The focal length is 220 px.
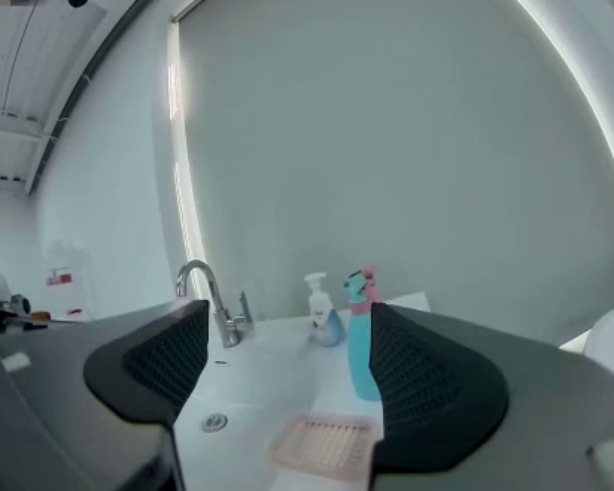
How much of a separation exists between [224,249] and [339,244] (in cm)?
44.2

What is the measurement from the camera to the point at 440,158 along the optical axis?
557 millimetres

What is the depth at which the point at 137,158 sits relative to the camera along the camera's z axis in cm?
78.4

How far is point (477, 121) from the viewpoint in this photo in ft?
1.642

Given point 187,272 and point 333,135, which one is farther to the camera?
point 333,135

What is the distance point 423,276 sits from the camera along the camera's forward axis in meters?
0.615

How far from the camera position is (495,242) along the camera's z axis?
0.534m

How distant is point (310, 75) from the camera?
0.643 metres

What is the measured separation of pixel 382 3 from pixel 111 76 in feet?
5.494

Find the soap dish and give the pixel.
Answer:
(327,445)

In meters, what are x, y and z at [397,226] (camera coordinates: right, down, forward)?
(0.258, -0.049, 0.624)

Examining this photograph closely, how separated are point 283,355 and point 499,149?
30.72 inches

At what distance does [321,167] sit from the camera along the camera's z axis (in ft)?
2.218

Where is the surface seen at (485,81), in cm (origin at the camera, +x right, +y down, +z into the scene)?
(55.6, -45.8, 46.6)

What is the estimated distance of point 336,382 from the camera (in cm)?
37.6

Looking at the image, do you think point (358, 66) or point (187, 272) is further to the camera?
point (358, 66)

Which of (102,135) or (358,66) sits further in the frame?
(102,135)

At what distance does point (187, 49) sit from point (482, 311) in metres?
1.716
